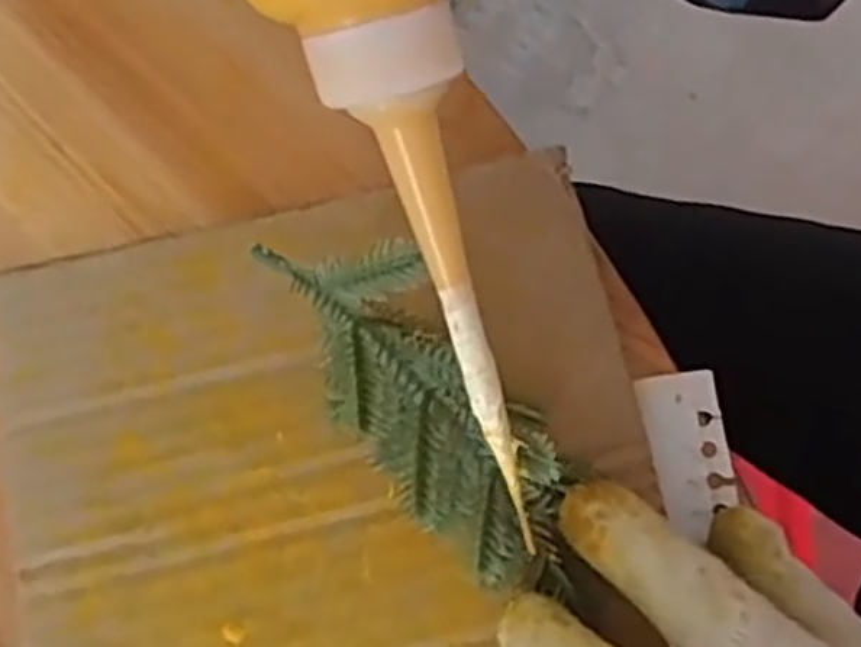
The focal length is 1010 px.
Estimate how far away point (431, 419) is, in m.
0.23
